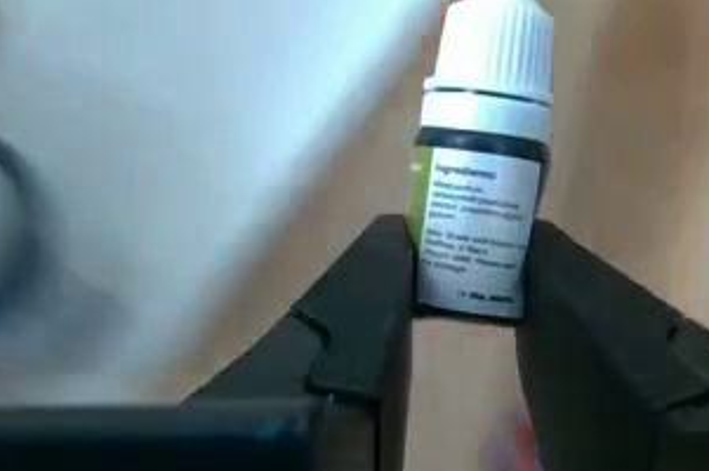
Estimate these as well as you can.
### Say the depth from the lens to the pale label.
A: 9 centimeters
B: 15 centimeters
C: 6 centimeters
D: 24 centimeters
A: 9 centimeters

